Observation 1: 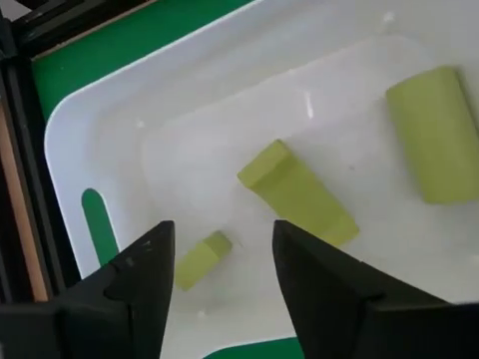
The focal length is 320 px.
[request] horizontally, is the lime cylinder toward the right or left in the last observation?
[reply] Right.
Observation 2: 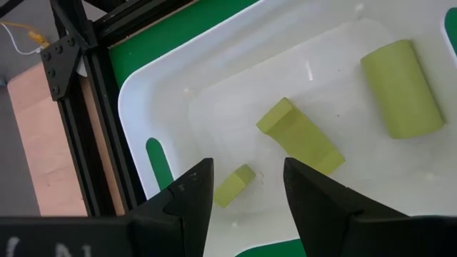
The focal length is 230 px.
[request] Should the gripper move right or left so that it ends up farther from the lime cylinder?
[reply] Left.
